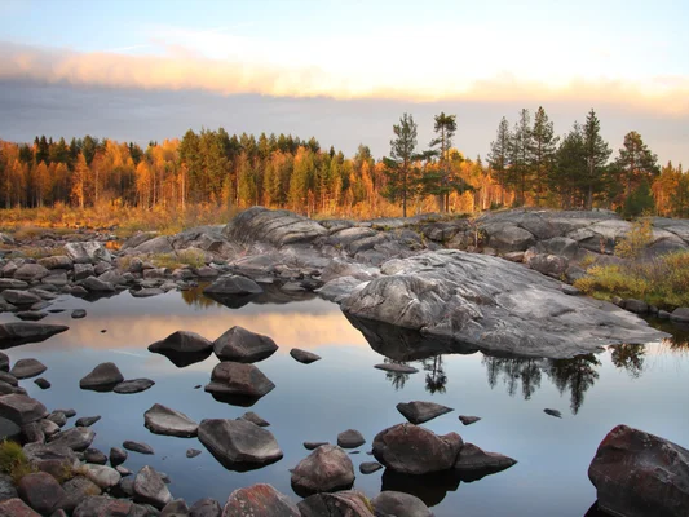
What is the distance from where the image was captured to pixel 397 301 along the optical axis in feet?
50.9

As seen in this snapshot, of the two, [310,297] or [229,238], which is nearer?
[310,297]

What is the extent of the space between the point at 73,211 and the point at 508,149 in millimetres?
48785

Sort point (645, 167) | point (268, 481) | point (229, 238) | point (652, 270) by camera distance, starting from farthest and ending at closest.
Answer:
point (645, 167)
point (229, 238)
point (652, 270)
point (268, 481)

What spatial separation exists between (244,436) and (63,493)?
239cm

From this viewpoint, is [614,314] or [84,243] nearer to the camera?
[614,314]

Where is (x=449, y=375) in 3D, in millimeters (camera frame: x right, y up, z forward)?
(2180, -2433, 11438)

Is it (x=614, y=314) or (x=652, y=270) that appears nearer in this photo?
(x=614, y=314)

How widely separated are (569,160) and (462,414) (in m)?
42.9

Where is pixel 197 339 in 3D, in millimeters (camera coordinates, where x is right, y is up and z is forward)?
(-3331, -1828, 12570)

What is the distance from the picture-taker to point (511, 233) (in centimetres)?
3154

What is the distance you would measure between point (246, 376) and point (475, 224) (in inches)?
1051

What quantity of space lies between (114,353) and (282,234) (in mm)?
18569

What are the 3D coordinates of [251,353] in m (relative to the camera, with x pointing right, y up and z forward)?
(-2.07, -2.11, 12.34)

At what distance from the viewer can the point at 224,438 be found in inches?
296

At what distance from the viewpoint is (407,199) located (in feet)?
176

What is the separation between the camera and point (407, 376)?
1143 centimetres

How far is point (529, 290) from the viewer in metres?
16.6

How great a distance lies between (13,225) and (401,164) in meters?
34.8

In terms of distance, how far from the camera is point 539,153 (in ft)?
176

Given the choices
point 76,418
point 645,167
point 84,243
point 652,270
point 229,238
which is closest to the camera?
point 76,418

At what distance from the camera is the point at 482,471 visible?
284 inches

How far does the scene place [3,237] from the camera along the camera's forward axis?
37.1 meters
